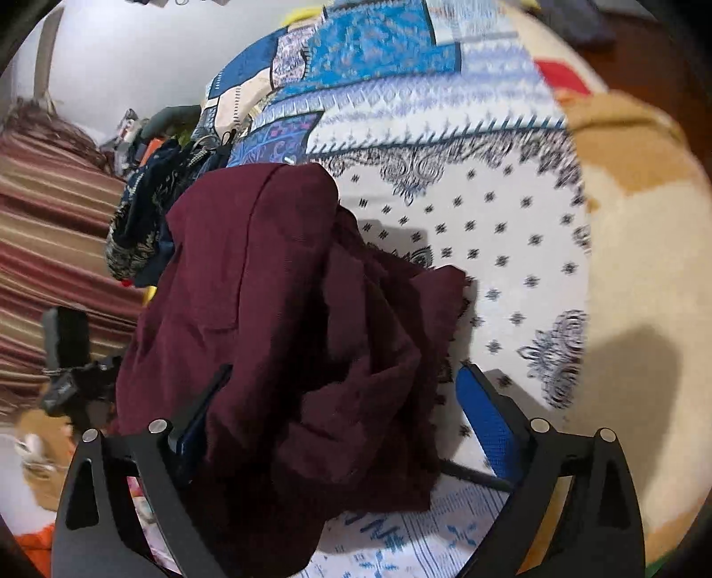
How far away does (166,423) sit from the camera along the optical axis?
65mm

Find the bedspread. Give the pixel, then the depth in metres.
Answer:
(488,222), 0.126 metres

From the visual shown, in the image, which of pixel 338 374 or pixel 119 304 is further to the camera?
pixel 119 304

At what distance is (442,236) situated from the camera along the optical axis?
5.62 inches

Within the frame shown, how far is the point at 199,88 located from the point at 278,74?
4.164ft

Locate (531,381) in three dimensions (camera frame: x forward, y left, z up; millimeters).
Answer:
(95, -80, -38)

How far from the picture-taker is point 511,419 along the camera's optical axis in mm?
68

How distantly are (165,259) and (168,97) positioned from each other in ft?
5.422

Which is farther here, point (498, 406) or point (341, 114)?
point (341, 114)

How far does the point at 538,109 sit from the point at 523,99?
0.017 metres

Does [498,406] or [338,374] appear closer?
[498,406]

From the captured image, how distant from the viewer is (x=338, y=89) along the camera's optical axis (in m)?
0.227

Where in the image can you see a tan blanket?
[637, 267]

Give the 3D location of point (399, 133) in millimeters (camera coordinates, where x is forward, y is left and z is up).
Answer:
(176, -39, 119)

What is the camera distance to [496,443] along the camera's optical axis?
0.226ft

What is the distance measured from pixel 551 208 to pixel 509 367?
3.15 inches

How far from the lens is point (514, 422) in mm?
66

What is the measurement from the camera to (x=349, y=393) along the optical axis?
9.2 cm

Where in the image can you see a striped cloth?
(53, 249)

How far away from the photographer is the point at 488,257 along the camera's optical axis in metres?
0.122
